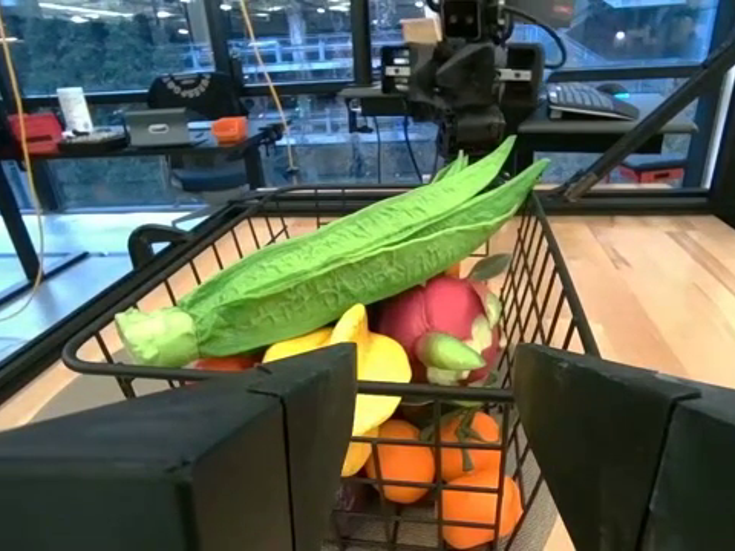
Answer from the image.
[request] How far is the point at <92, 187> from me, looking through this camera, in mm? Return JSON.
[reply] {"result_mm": 3374}
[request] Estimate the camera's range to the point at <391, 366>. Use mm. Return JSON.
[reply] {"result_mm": 265}
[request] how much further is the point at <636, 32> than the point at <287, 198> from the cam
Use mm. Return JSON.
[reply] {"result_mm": 1656}
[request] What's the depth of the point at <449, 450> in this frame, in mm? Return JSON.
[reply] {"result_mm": 259}
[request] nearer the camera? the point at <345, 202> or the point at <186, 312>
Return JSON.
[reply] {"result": "point at <186, 312>"}
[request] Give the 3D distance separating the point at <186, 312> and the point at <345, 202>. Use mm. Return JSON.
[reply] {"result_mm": 596}
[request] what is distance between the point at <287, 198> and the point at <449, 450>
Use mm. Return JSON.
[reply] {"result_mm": 683}
